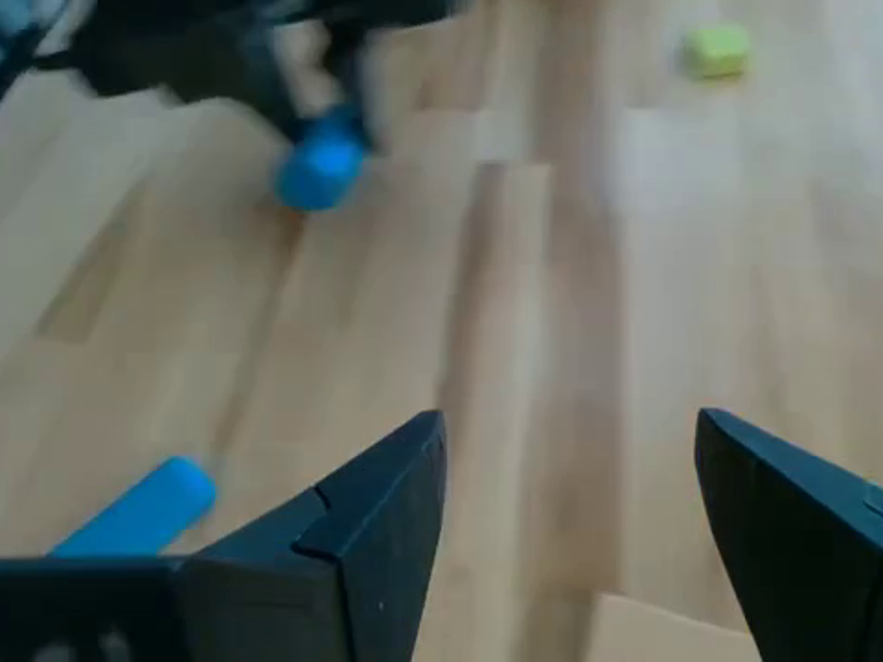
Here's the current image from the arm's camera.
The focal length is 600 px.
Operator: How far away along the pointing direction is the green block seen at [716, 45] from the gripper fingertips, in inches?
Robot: Something like 12 inches.
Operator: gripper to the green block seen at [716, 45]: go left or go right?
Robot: right
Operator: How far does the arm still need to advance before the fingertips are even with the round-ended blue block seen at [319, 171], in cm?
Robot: Roughly 20 centimetres ahead of the tips.
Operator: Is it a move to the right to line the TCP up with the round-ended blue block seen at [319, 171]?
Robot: No.
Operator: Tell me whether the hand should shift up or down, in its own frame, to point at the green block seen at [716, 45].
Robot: For pointing at the green block seen at [716, 45], the required vertical shift in the gripper's frame is up.
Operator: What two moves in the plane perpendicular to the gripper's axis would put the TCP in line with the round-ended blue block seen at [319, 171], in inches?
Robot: Move the gripper 4 inches to the left and 1 inch up.
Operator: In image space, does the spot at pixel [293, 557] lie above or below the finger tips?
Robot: In the frame, the spot at pixel [293, 557] is below the finger tips.
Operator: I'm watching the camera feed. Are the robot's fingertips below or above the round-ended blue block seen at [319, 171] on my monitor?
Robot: The robot's fingertips appear below the round-ended blue block seen at [319, 171] in the camera image.
